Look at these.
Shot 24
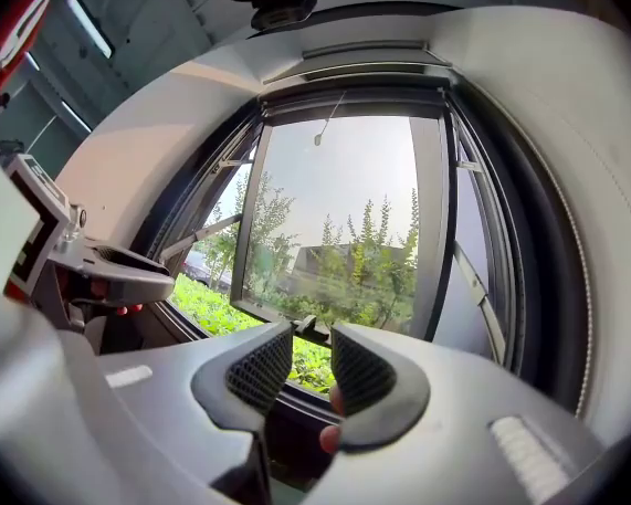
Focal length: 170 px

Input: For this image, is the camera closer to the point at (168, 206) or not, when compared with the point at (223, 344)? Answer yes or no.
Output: no
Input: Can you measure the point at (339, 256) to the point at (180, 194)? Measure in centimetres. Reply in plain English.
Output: It comes to 49.1 centimeters.
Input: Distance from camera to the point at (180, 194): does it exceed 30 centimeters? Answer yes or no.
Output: yes
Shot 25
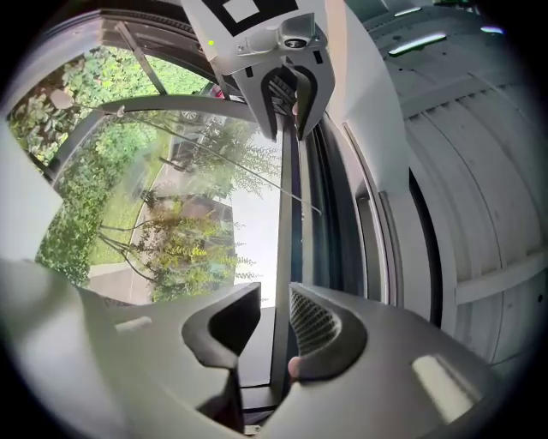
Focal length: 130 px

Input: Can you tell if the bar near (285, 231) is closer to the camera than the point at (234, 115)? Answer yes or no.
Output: yes
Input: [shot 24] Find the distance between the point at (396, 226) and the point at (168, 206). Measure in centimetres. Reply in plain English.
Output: My estimate is 62.9 centimeters.
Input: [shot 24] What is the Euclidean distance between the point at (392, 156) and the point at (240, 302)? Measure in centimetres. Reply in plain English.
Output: My estimate is 75.6 centimeters.
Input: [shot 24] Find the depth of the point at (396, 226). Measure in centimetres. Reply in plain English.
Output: 45.7 centimeters, roughly.
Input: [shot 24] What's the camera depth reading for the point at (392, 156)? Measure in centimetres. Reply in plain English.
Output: Roughly 45.1 centimeters from the viewpoint.
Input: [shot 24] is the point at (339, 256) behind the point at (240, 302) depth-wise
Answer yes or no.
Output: no
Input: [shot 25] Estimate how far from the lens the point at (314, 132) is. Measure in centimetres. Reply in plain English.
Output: Close to 26.7 centimeters.
